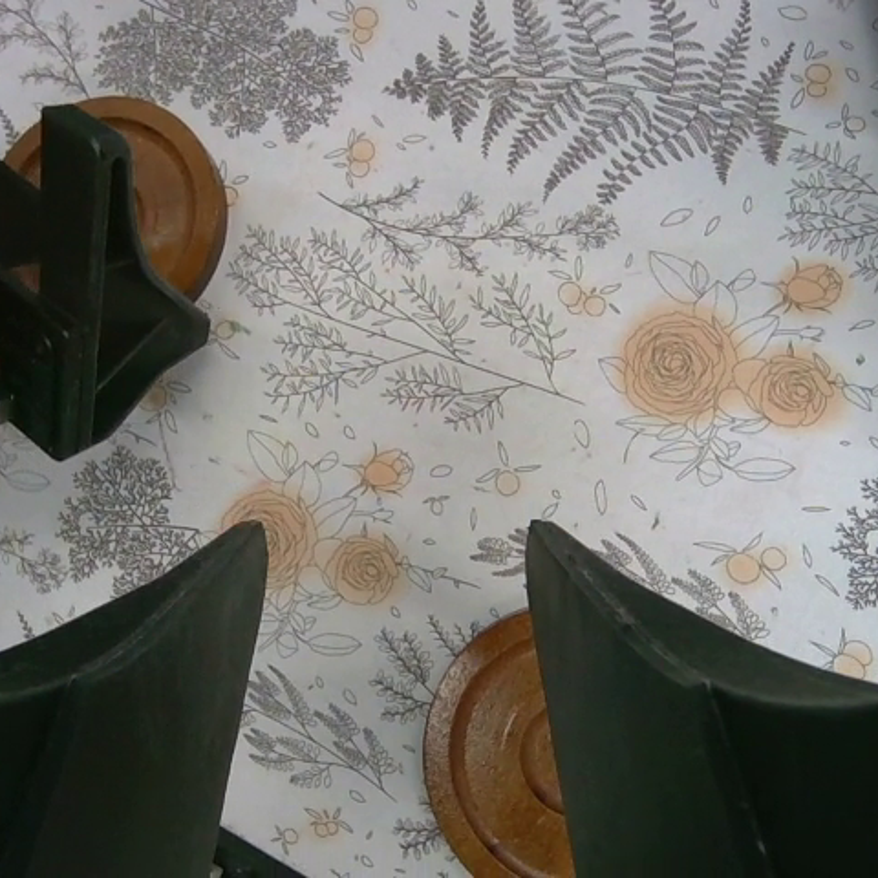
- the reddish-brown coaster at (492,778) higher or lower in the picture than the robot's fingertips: lower
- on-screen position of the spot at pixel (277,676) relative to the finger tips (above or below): below
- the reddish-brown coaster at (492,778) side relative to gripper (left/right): right
